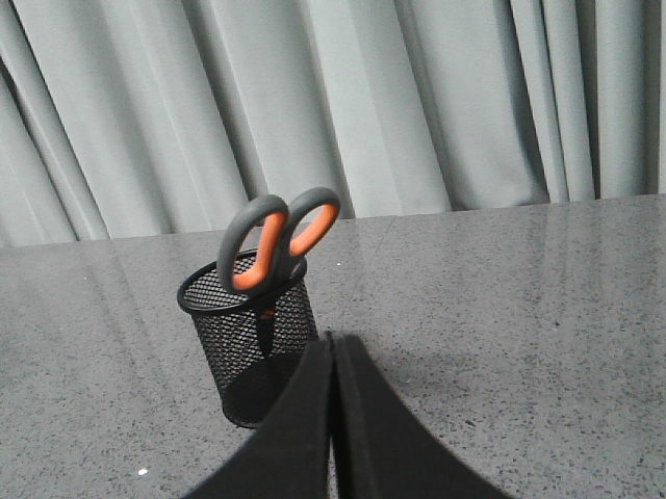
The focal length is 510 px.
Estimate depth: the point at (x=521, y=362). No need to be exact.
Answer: 353 millimetres.
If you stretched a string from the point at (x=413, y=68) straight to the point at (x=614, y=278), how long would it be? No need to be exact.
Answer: 338 millimetres.
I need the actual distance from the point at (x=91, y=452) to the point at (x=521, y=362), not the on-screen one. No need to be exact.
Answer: 307 millimetres.
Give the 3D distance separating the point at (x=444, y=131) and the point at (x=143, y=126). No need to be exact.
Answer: 453 millimetres.
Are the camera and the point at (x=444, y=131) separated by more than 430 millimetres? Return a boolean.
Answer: True
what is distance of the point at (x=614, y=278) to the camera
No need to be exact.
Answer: 426 millimetres.
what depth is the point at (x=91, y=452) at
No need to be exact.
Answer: 361 millimetres.
